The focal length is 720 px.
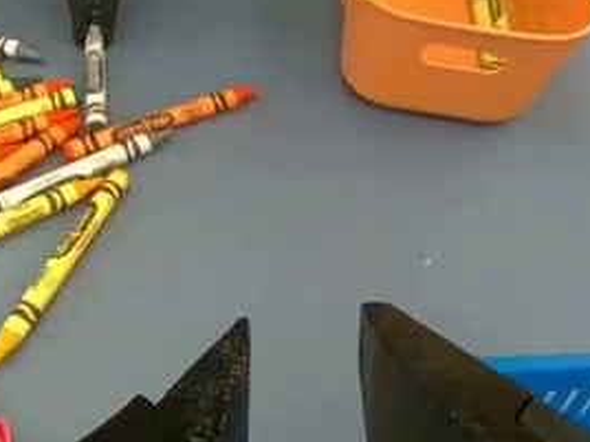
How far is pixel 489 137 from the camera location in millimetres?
334

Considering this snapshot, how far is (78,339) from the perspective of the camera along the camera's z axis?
242 millimetres

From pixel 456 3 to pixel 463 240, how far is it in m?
0.153

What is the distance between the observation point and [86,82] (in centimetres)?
31.1

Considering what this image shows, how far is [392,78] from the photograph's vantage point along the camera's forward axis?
0.312m

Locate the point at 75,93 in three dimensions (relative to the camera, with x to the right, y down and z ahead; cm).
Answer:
(-9.8, -5.7, 30.8)

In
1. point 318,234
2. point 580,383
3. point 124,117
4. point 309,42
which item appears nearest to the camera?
point 580,383

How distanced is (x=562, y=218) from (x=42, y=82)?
0.761 feet

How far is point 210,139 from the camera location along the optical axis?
307mm

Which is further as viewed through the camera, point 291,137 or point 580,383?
point 291,137

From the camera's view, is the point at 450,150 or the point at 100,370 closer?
the point at 100,370

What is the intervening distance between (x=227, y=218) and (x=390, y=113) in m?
0.099

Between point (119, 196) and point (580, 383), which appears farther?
point (119, 196)

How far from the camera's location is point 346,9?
307 millimetres

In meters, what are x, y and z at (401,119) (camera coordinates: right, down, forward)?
(0.048, -0.046, 0.332)

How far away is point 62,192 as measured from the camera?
0.271 metres

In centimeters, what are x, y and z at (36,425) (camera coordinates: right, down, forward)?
(-8.4, 6.6, 22.3)

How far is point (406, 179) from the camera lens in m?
0.311

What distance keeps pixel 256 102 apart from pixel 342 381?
137 millimetres

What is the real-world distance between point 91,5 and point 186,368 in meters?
0.182

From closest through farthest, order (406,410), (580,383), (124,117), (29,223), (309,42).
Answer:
(406,410)
(580,383)
(29,223)
(124,117)
(309,42)

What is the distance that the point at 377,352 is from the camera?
0.093 m

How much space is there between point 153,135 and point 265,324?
96mm
